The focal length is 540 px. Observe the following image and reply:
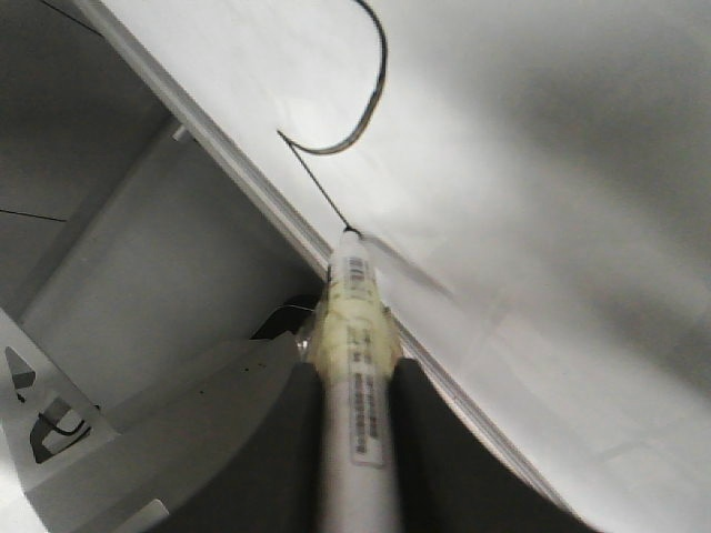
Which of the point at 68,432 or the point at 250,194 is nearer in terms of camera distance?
the point at 250,194

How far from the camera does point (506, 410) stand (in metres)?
0.18

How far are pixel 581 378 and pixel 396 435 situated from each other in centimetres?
5.7

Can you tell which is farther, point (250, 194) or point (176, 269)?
point (176, 269)

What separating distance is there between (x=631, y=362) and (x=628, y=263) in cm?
2.7

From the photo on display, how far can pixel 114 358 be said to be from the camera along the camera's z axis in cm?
136.1

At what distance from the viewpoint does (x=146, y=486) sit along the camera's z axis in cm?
57.2

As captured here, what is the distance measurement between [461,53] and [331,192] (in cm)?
8.9

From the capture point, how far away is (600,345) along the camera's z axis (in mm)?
120

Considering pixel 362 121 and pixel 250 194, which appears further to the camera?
pixel 250 194

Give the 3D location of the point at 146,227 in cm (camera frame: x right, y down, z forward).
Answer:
(-53.1, -6.9, 135.7)

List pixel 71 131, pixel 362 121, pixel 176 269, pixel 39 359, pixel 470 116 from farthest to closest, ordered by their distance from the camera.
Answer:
pixel 176 269 → pixel 71 131 → pixel 39 359 → pixel 362 121 → pixel 470 116

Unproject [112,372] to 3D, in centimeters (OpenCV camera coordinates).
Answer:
(-61.3, 29.2, 135.9)

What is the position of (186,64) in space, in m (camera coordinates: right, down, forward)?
(-0.070, -0.077, 0.221)

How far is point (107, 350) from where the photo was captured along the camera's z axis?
4.497 ft

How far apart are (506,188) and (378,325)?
0.04 m

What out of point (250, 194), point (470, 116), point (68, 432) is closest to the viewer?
point (470, 116)

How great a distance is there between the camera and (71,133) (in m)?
1.19

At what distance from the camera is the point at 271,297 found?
1226mm

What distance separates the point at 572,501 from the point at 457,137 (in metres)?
0.13

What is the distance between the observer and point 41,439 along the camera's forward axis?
52.4 centimetres

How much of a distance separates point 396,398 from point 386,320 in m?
0.04

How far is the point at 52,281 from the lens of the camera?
144.0cm
